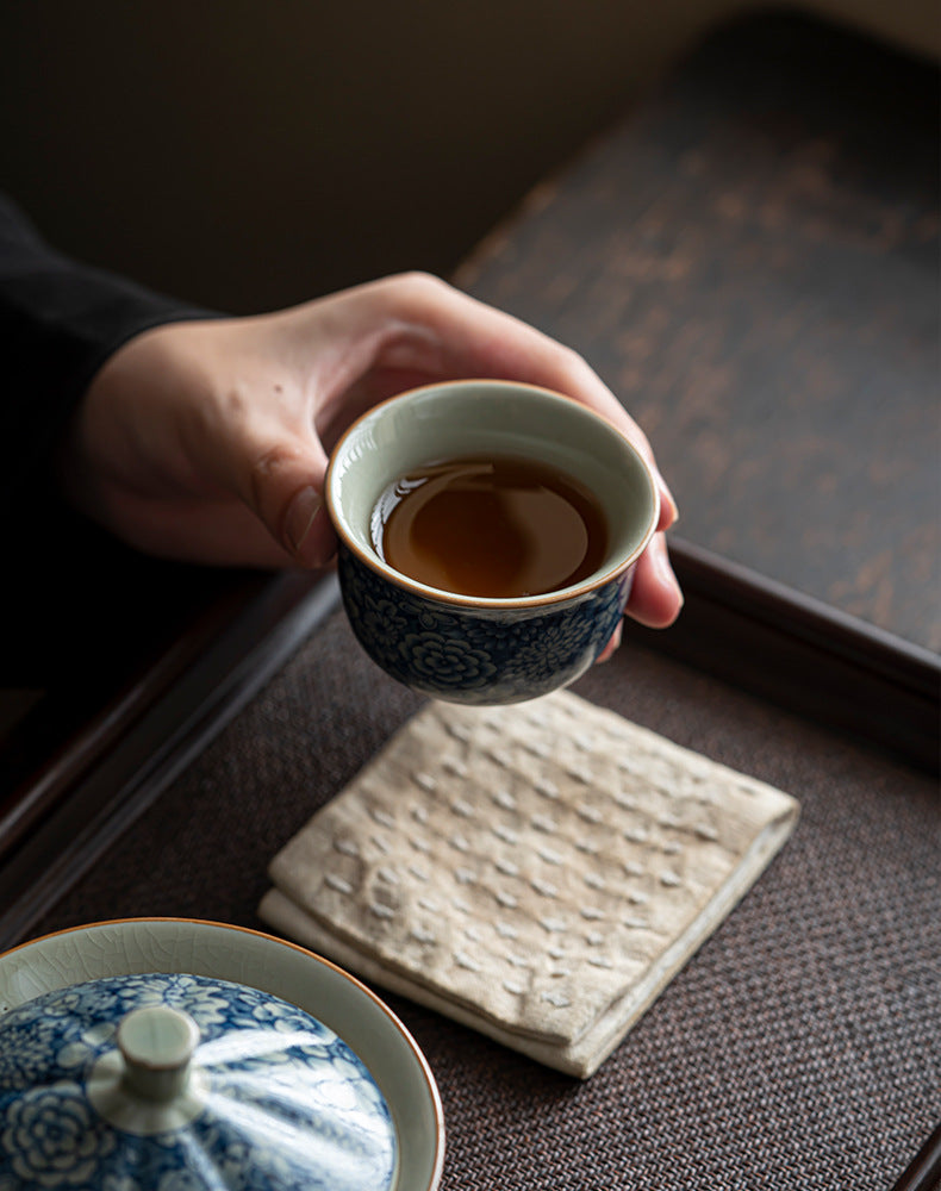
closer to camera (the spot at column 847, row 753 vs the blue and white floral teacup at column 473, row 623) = blue and white floral teacup at column 473, row 623
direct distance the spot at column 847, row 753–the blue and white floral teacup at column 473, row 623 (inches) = 5.7
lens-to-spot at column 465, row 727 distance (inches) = 17.9
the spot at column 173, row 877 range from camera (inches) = 16.9
